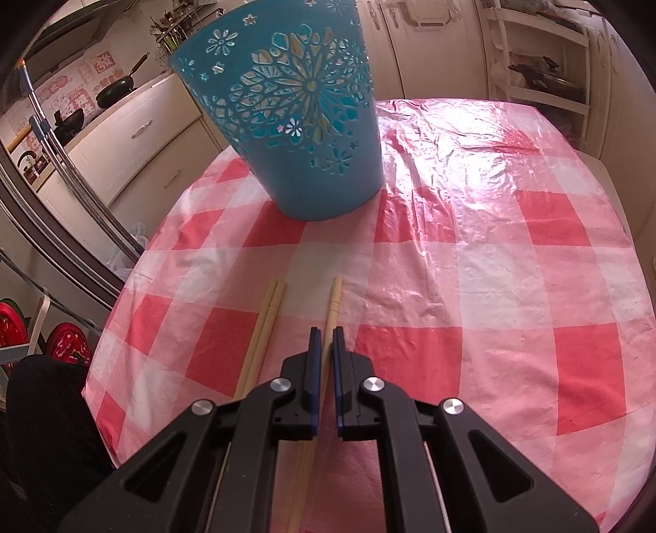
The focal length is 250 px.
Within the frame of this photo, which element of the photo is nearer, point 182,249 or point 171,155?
point 182,249

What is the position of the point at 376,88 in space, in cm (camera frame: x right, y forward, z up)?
(20.8, 84.9, 79.4)

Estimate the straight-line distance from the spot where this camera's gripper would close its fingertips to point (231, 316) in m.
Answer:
0.075

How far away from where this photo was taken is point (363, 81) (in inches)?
4.75

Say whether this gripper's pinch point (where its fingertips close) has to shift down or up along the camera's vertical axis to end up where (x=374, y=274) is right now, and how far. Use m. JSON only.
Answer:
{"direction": "up", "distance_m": 0.036}

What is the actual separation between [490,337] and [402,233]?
86mm

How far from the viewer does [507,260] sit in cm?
12.2

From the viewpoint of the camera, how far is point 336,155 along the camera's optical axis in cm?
14.8

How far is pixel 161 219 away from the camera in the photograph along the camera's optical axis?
3.456 ft

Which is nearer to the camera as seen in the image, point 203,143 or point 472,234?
point 472,234

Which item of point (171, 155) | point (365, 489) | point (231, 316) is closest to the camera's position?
point (365, 489)

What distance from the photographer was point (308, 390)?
76mm

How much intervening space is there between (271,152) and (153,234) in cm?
121.0

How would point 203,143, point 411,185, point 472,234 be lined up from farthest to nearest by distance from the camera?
point 203,143
point 411,185
point 472,234

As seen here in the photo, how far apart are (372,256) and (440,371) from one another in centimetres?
8.1

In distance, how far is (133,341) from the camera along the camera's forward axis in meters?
0.179

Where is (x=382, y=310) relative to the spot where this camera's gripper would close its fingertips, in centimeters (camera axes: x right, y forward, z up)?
(2.8, 0.4, 1.7)

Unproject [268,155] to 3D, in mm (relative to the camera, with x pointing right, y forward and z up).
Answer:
(-37, 143, 75)

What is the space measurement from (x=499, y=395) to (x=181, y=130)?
1.523 metres

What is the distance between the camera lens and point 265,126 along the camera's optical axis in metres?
0.123

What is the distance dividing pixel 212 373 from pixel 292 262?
0.093m

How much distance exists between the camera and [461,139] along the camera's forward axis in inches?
7.93

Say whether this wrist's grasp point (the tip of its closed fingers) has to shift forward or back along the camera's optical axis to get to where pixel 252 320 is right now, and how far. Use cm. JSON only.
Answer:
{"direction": "forward", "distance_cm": 2.6}

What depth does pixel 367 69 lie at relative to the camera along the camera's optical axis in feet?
0.393

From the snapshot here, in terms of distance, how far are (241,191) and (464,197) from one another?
225mm

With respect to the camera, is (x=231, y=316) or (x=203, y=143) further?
(x=203, y=143)

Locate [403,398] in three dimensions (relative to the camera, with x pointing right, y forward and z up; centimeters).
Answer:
(2.4, 7.1, -4.0)
